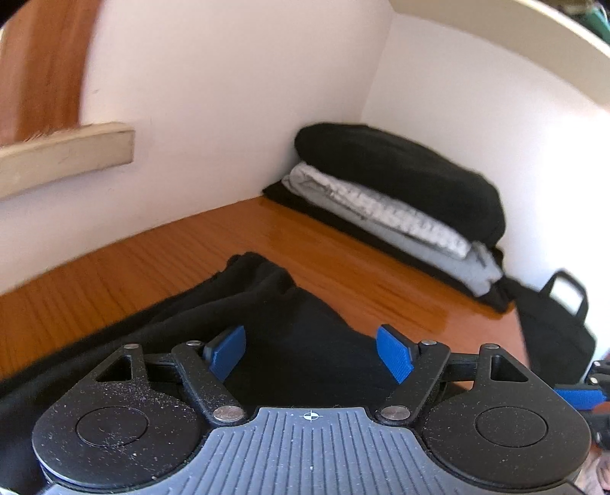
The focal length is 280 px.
[request] depth from camera for the spot at pixel (209, 243)
A. 12.4 cm B. 8.2 cm C. 28.5 cm D. 18.8 cm
[reply] C
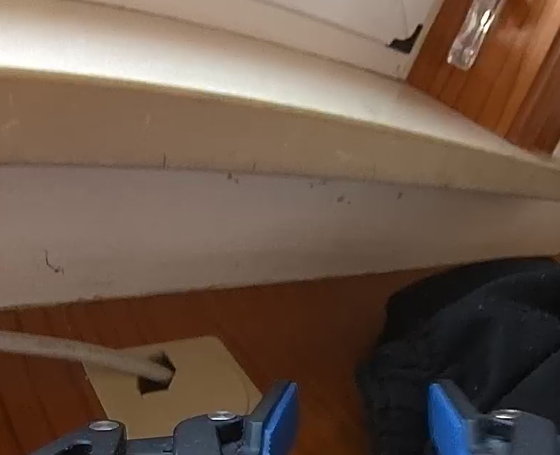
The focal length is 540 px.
[request] depth from camera for the spot at pixel (452, 64)
A. 36.6 cm B. 71.9 cm
[reply] A
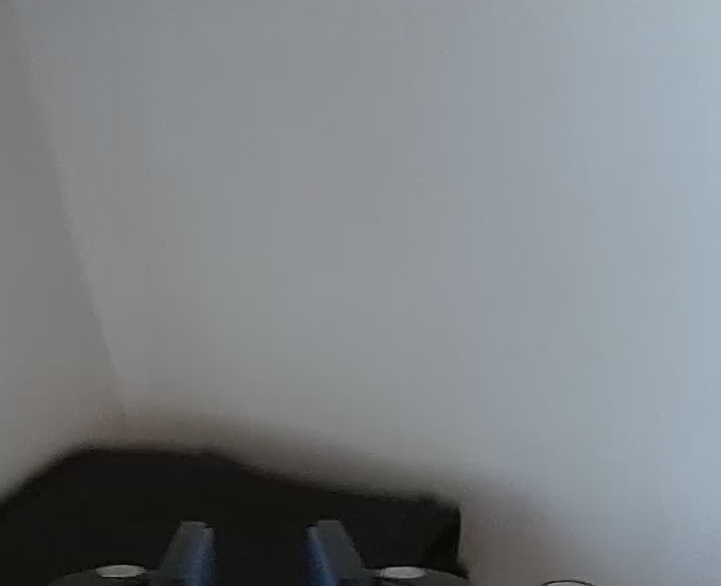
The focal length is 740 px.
[request] depth from camera for the spot at pixel (493, 127)
A. 33.7 cm B. 53.2 cm
[reply] A
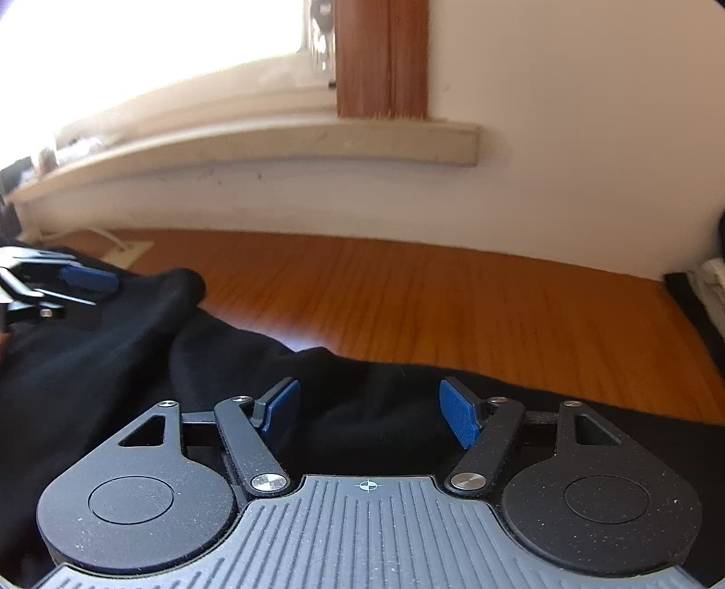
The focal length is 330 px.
[request] depth from camera for the spot at pixel (313, 12)
A. 57.2 cm B. 28.5 cm
[reply] B
